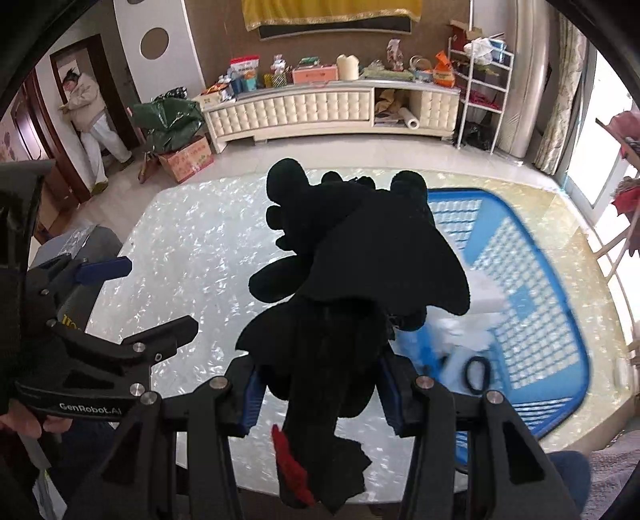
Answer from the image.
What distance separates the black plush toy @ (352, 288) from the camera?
8.7 centimetres

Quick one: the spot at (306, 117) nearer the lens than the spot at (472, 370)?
no

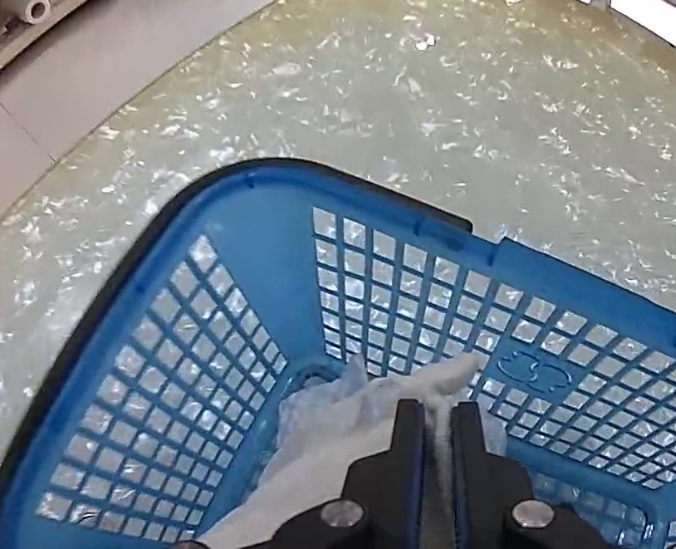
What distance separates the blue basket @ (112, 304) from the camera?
14.2 centimetres

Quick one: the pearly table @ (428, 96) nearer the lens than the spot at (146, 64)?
yes

